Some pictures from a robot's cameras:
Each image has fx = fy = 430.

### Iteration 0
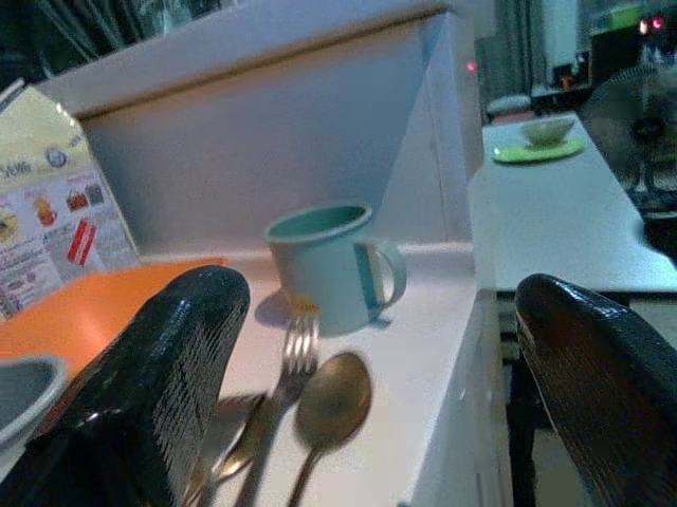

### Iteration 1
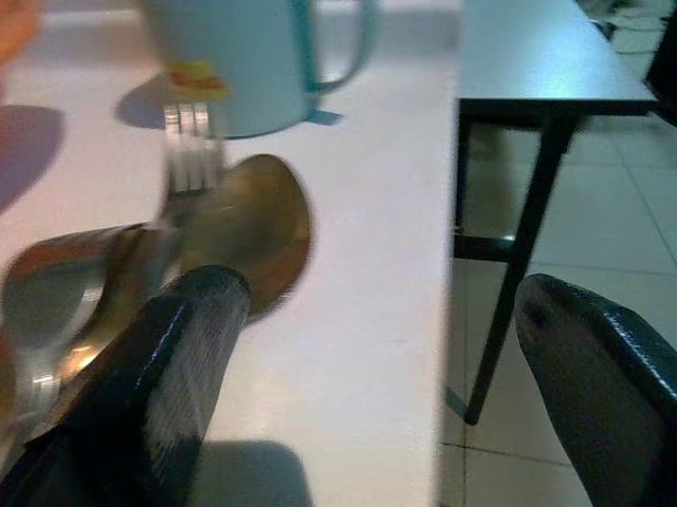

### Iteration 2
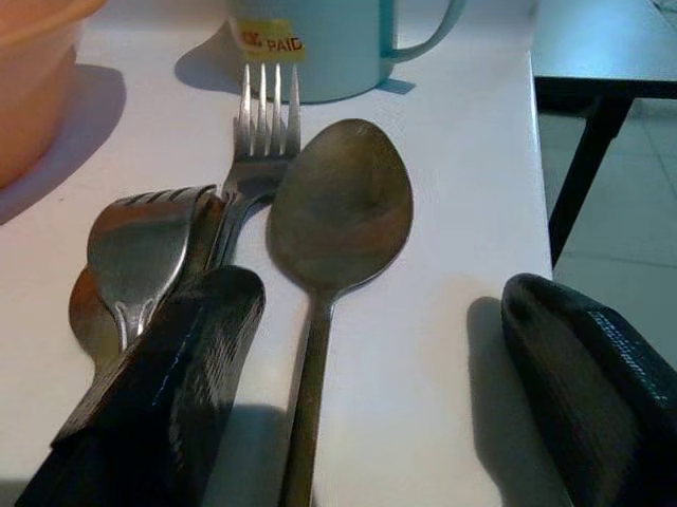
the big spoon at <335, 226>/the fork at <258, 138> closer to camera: the big spoon
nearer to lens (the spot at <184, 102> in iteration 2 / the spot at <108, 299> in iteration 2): the spot at <108, 299> in iteration 2
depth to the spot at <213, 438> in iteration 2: 0.078 m
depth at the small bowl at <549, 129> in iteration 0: 1.080 m
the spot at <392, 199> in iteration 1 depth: 0.169 m
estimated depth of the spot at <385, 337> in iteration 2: 0.107 m
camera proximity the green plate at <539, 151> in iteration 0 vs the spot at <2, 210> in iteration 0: the spot at <2, 210> in iteration 0
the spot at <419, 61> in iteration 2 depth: 0.210 m
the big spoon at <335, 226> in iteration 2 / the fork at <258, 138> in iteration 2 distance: 0.064 m
